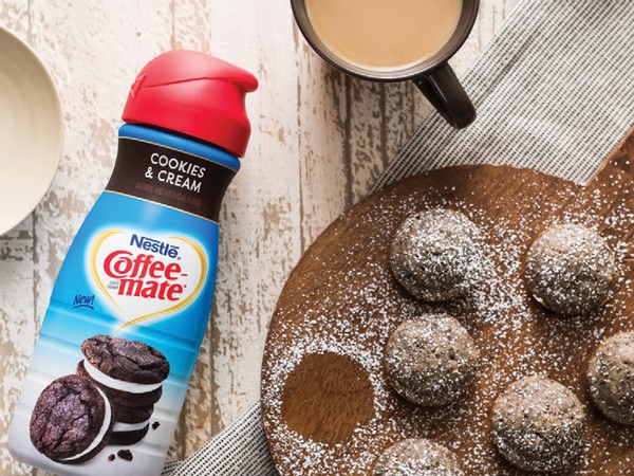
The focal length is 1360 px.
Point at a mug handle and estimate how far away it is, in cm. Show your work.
Pixel: (447, 95)
Edge pixels: (428, 72), (469, 123)
Apparent size = √((469 - 428)² + (123 - 72)²) = 65 px
Actual size ≈ 2.9 cm
Distance = focal length × actual size / apparent size = 1360 × 2.9 / 65 = 60.7 cm
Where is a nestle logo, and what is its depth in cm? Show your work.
Pixel: (154, 245)
Edge pixels: (130, 239), (178, 253)
Apparent size = √((178 - 130)² + (253 - 239)²) = 50 px
Actual size ≈ 2.2 cm
Distance = focal length × actual size / apparent size = 1360 × 2.2 / 50 = 59.8 cm
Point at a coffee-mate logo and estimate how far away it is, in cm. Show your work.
Pixel: (147, 273)
Edge pixels: (90, 267), (204, 278)
Apparent size = √((204 - 90)² + (278 - 267)²) = 115 px
Actual size ≈ 5.2 cm
Distance = focal length × actual size / apparent size = 1360 × 5.2 / 115 = 61.5 cm
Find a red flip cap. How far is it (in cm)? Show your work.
Pixel: (193, 98)
Edge pixels: (134, 83), (245, 112)
Apparent size = √((245 - 134)² + (112 - 83)²) = 115 px
Actual size ≈ 5.1 cm
Distance = focal length × actual size / apparent size = 1360 × 5.1 / 115 = 60.3 cm
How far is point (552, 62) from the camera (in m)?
0.662
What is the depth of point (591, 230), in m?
0.637
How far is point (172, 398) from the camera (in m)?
0.624
